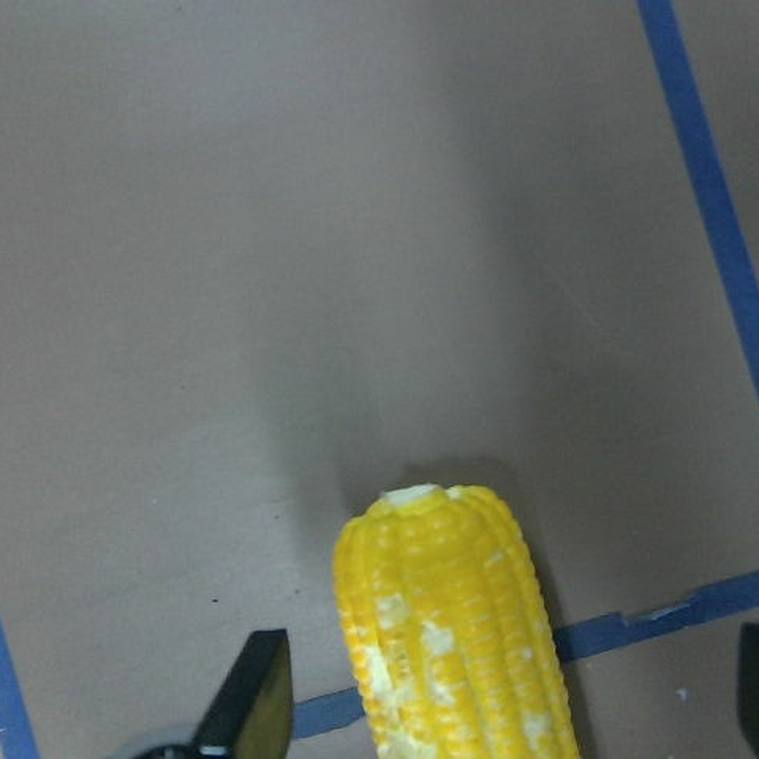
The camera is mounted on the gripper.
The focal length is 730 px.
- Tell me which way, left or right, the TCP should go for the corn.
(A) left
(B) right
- A
